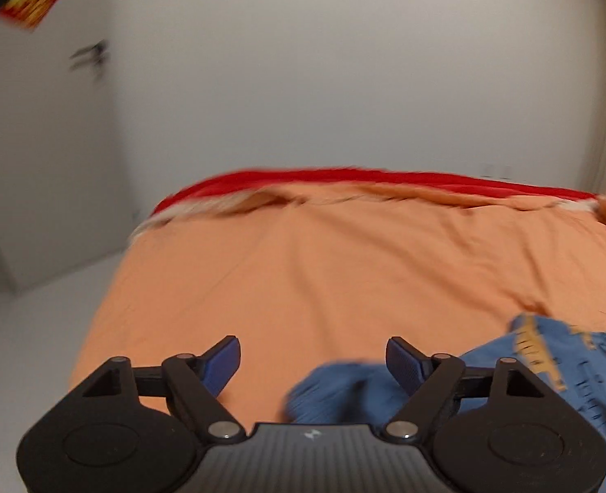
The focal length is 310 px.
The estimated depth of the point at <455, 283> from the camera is 0.31 metres.
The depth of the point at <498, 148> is 1.47 metres.
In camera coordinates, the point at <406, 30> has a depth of 1.07 metres.
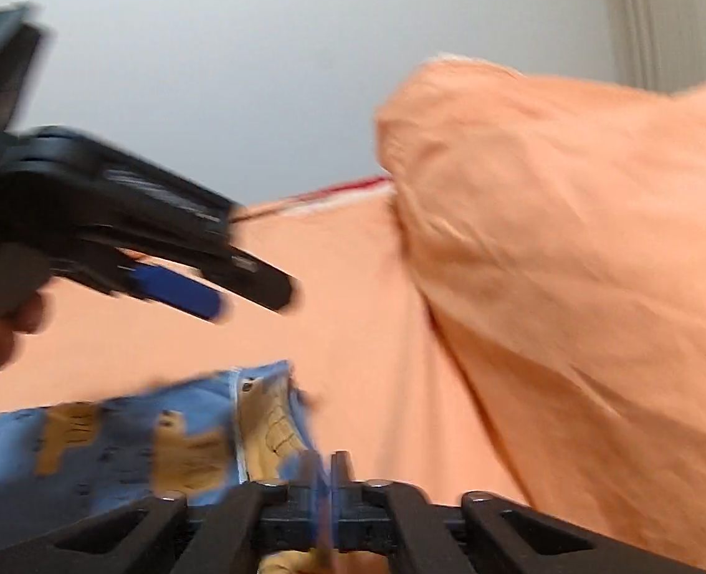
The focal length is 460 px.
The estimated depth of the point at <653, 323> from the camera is 0.12 metres.
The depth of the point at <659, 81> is 1.55 metres.
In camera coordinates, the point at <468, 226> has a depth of 0.23 metres.
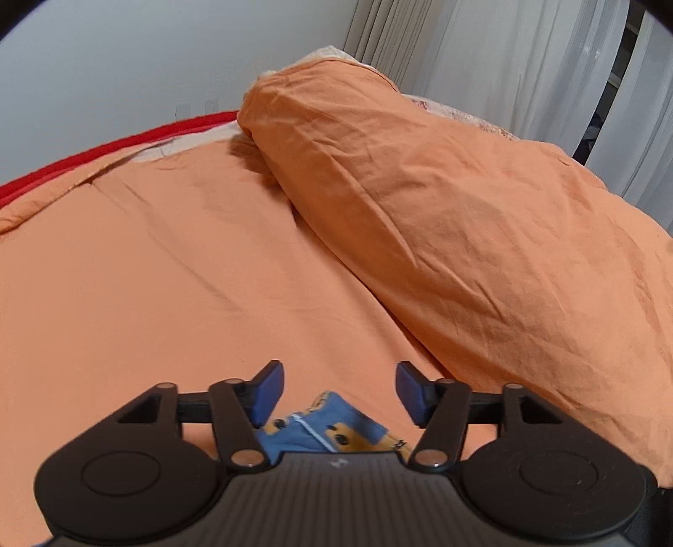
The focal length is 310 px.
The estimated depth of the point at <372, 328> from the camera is 0.27 metres.
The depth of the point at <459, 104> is 1.54 metres.
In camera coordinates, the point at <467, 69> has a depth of 1.39 metres.
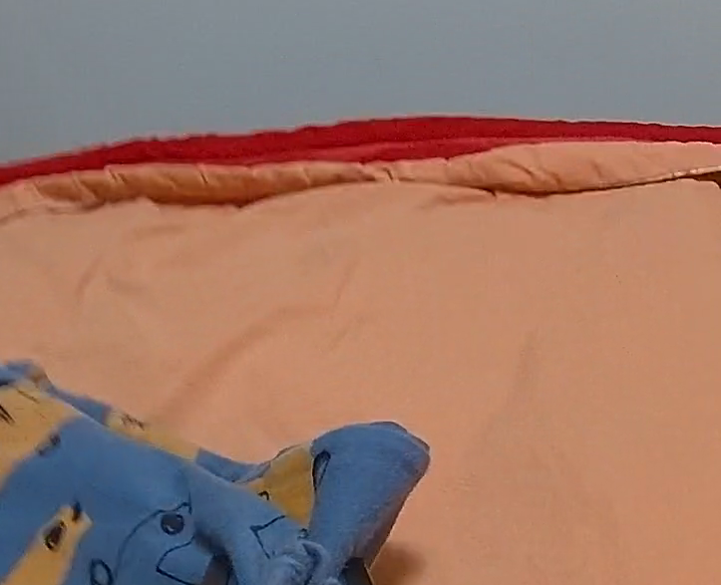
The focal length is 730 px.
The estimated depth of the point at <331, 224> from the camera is 0.42 metres.
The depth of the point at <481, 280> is 0.36 metres.
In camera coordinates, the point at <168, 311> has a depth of 0.36 metres.
